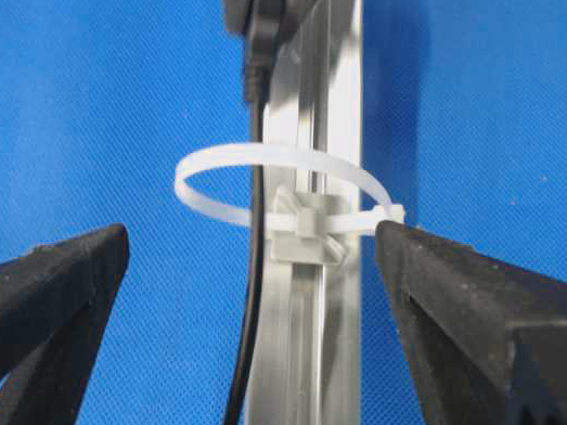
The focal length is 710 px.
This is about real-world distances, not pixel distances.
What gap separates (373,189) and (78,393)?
75 mm

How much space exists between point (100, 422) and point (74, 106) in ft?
0.334

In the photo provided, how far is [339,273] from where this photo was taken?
18.3cm

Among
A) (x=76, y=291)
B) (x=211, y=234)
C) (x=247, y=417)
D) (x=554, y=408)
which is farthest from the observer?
(x=211, y=234)

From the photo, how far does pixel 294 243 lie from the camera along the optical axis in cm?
18.1

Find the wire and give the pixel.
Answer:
(254, 304)

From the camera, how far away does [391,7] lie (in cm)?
24.6

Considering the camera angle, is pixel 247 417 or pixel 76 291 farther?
pixel 247 417

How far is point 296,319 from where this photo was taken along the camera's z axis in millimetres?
186

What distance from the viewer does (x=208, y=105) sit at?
231 mm

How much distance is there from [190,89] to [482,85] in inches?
3.81

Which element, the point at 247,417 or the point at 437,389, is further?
the point at 247,417

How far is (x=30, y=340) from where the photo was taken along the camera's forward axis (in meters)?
0.103

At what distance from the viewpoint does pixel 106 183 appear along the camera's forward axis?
22.1 centimetres

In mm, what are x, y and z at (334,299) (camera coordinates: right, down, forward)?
(13, 23, 183)

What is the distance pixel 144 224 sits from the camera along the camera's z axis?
216 millimetres

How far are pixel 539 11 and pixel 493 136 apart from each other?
0.171 ft

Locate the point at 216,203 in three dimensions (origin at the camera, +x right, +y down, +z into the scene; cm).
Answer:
(-1.7, -0.2, 17.4)
